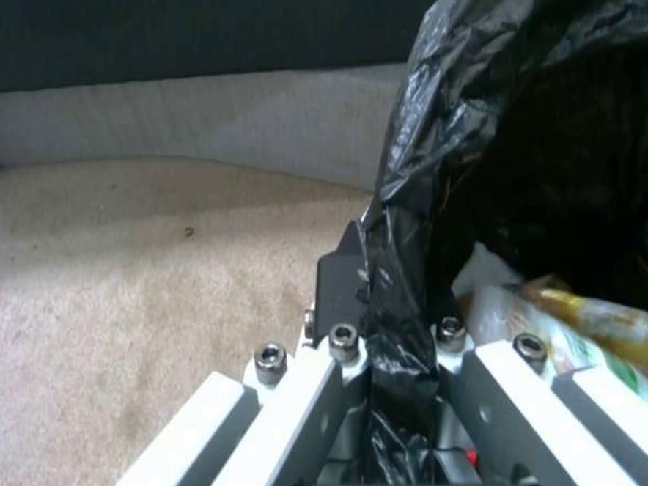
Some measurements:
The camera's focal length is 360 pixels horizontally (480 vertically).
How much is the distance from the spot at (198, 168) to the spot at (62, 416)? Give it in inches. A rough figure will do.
15 inches
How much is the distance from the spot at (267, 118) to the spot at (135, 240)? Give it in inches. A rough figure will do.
10 inches
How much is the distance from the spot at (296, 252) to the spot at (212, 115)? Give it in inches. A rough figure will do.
9 inches
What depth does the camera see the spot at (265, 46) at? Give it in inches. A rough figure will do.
18 inches
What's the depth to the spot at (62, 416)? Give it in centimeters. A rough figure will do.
43 centimeters
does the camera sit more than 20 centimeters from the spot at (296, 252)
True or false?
true
